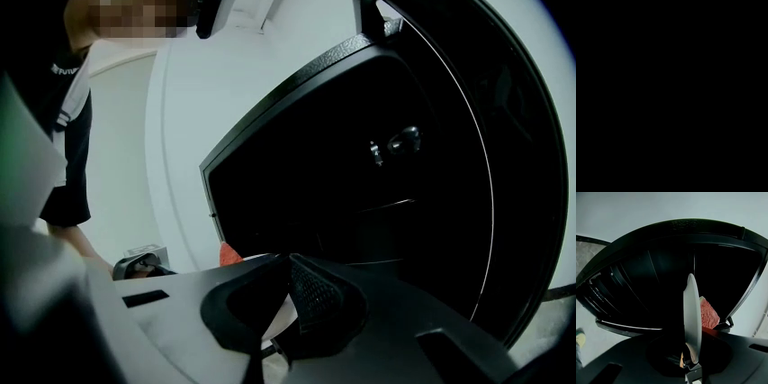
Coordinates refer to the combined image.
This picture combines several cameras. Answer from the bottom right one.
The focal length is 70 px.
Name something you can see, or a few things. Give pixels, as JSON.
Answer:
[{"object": "plate", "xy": [691, 310]}, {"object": "watermelon", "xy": [709, 313]}, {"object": "dark fridge", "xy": [645, 274]}]

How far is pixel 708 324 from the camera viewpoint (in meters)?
0.102

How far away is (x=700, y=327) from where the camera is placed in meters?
0.059

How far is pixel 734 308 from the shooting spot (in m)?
0.166

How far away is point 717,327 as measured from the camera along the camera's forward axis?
20.9cm

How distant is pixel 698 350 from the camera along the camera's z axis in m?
0.056
